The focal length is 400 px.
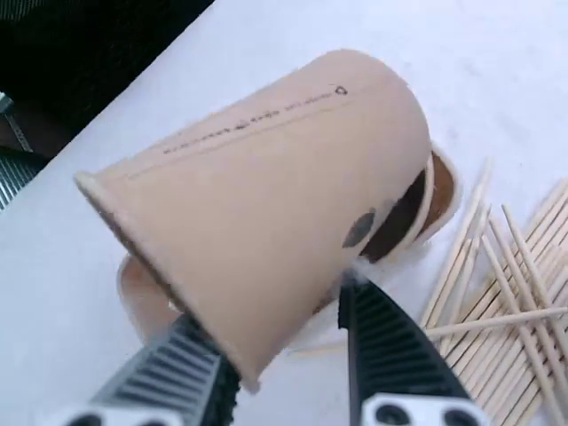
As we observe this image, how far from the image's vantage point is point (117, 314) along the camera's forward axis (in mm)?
338

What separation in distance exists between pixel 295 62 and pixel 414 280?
0.188m

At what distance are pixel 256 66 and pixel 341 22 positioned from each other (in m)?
0.073

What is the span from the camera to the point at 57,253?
35.7 cm

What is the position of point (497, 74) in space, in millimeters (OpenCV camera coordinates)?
(157, -94, 286)

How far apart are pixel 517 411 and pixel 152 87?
0.363 metres

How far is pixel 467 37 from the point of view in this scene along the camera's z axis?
29.2cm

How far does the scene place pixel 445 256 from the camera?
28.1 centimetres

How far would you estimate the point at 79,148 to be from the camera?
36.0 cm

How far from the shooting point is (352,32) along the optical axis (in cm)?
31.1

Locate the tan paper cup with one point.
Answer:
(267, 196)

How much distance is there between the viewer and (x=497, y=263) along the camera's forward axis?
263mm

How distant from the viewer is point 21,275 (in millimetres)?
364

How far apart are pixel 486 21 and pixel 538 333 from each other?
21.6 cm

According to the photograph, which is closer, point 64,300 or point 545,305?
point 545,305

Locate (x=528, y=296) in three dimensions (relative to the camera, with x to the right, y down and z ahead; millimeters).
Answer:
(161, 56, 257)

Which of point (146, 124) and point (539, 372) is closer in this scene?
point (539, 372)
